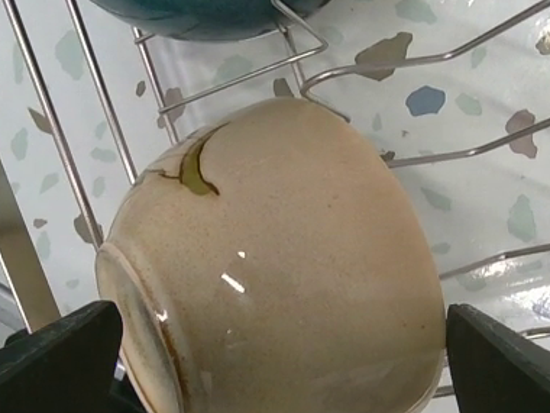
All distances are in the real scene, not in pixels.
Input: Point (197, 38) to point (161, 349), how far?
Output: From point (197, 38) to point (161, 349) it is 0.098 meters.
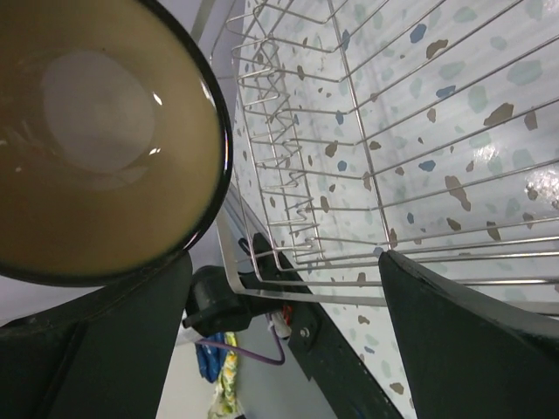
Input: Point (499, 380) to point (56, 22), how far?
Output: From point (499, 380) to point (56, 22) it is 0.177 meters.
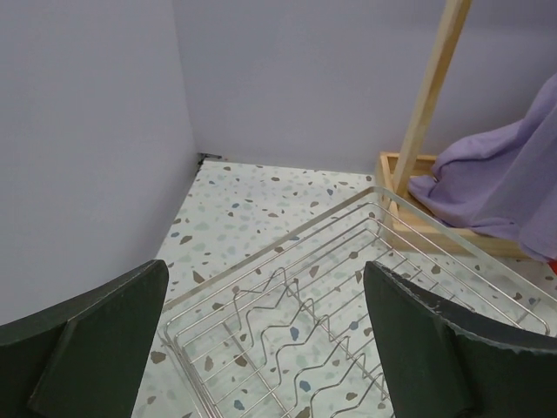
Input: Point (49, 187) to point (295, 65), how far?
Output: From point (49, 187) to point (295, 65) it is 0.476 meters.
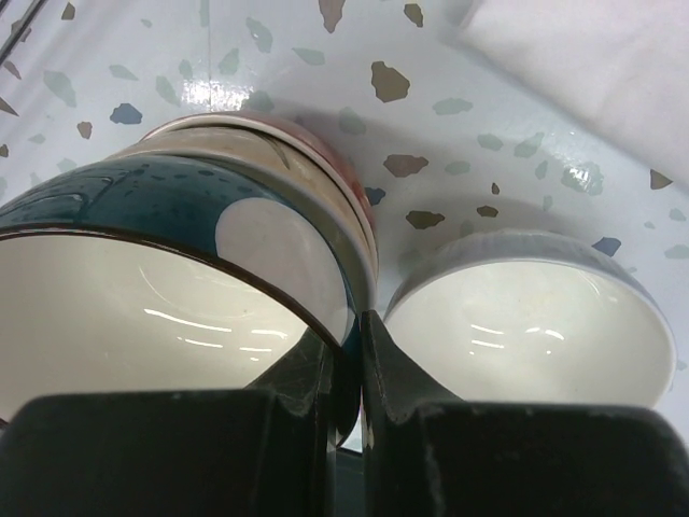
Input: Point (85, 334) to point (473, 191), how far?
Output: From point (85, 334) to point (473, 191) it is 0.177 meters.
